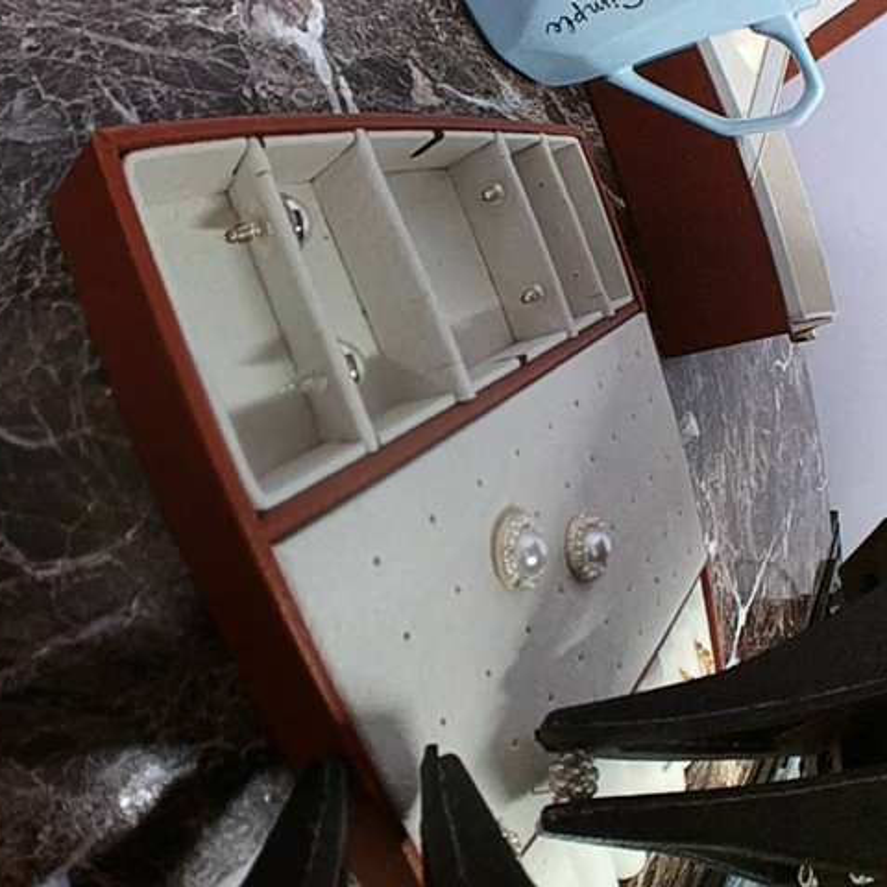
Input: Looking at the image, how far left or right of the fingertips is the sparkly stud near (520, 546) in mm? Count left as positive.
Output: -25
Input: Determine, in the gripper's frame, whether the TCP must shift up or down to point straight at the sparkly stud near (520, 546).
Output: up
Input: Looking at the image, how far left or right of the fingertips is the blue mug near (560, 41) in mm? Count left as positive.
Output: -59
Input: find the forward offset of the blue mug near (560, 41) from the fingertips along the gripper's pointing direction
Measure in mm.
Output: 148
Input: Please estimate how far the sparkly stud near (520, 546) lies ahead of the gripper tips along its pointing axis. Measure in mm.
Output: 36
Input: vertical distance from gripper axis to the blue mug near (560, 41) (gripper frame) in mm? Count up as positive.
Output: 138
